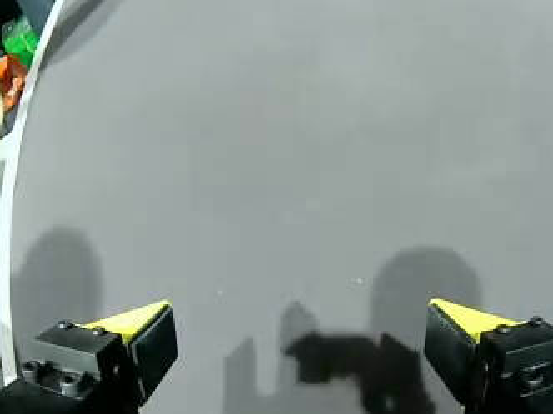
farther from camera (the spot at column 363, row 12 vs the spot at column 205, row 19) = The spot at column 205, row 19
distance from camera to the spot at column 34, row 80 = 437 mm
closer: the spot at column 152, row 120 or the spot at column 29, row 67 = The spot at column 152, row 120
estimated depth of the spot at column 205, row 386 = 226 mm
depth at the spot at column 249, row 361 = 226 mm
